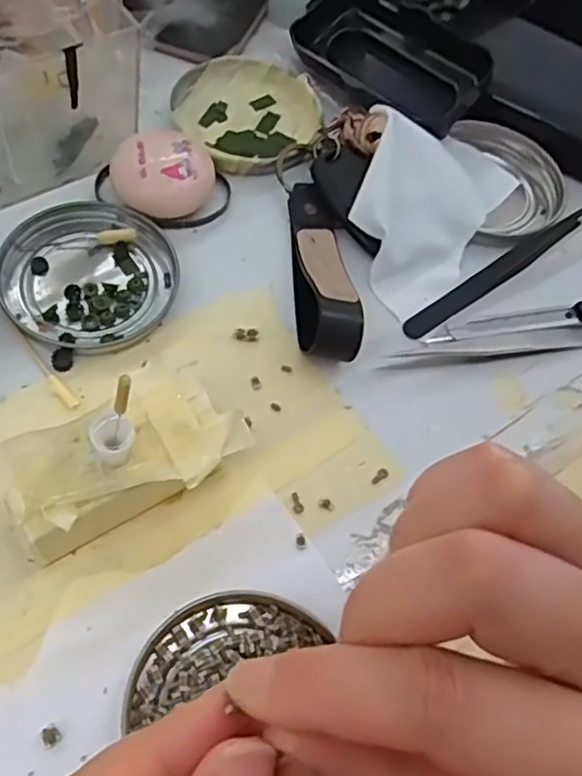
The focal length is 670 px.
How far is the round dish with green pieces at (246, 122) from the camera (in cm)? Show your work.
Edges: (172, 114), (323, 115)
True span ~ 8.1 cm
Span in pixels = sqrt((323 - 172)**2 + (115 - 114)**2) = 151 px
Distance = focal length * true span / span in pixels = 670 * 8.1 / 151 = 35.9 cm
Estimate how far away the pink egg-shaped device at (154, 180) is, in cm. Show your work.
Edges: (94, 186), (230, 186)
True span ~ 6.6 cm
Span in pixels = 230 - 94 = 136 px
Distance = focal length * true span / span in pixels = 670 * 6.6 / 136 = 32.5 cm
